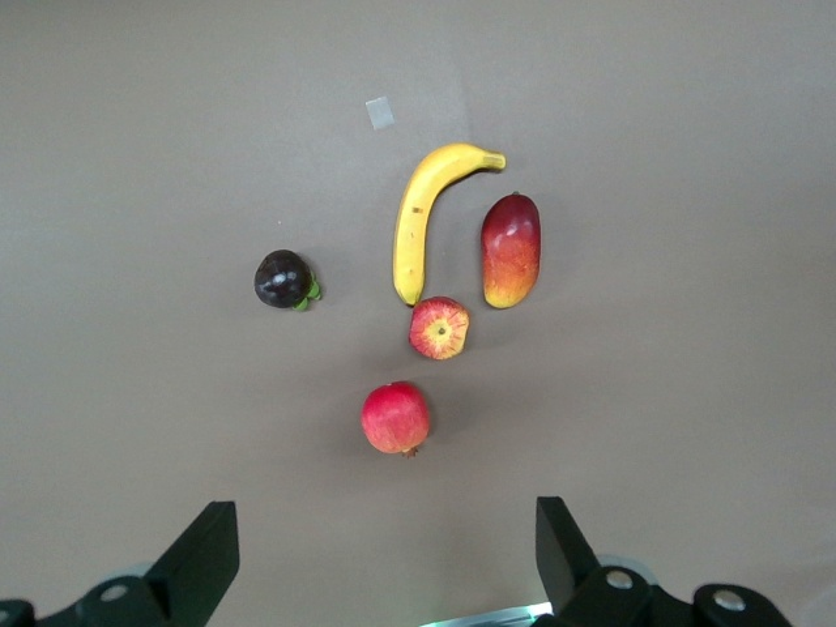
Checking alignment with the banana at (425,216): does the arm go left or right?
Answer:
Right.
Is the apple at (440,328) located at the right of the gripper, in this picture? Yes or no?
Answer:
Yes.
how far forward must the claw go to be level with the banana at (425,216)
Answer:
About 38.7cm.
